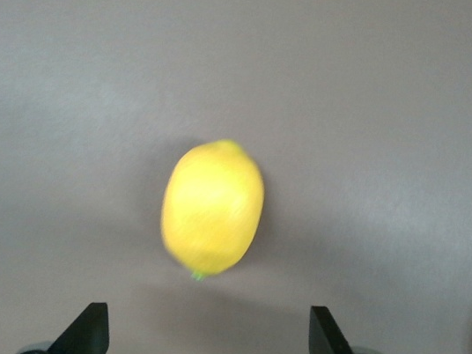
**Question:** width check, the lemon vs 10 centimeters: is it wider
Format: JSON
**Answer:** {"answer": false}

**Question:** How far back from the lens is the lemon (cm)? A rough figure will do. Format: JSON
**Answer:** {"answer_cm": 19}

**Question:** Need to know how long the lemon is before moving on. Answer in cm. A rough figure will do. Format: JSON
**Answer:** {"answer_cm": 8}

